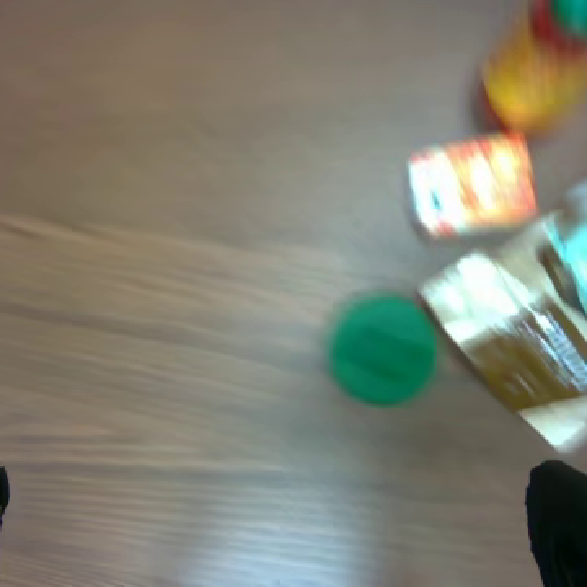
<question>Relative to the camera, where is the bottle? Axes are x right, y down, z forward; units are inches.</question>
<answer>6.0, -5.0, 11.9</answer>
